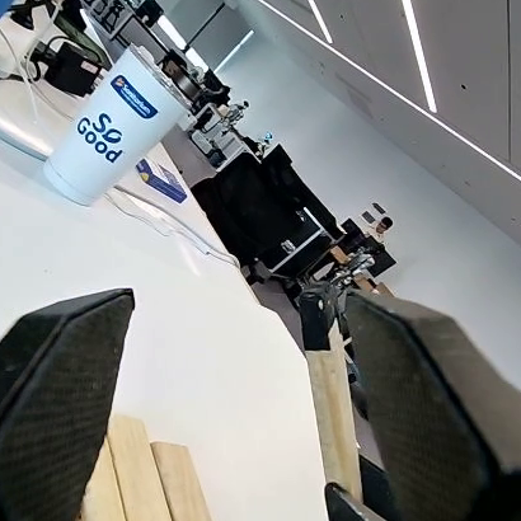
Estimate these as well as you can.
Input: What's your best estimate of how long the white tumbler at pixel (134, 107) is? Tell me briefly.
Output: The longest side of the white tumbler at pixel (134, 107) is approximately 171mm.
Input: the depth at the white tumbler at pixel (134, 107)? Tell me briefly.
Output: The estimated depth of the white tumbler at pixel (134, 107) from the camera is 402mm.
